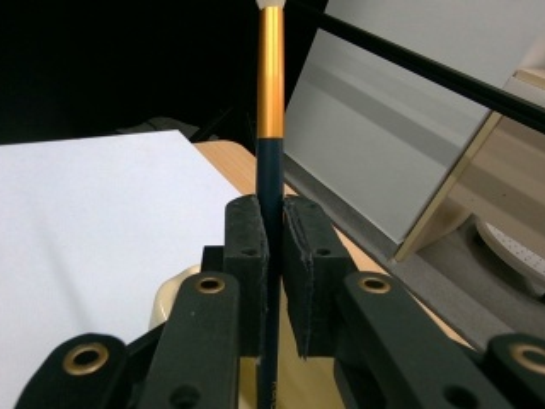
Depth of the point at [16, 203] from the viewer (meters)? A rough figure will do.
around 0.29 m

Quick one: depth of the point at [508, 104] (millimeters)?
around 831 mm

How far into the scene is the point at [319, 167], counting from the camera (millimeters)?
around 1639 mm

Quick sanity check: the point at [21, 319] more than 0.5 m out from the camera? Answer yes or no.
no

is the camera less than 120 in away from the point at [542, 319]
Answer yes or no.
yes

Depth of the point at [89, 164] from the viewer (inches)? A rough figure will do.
around 14 in

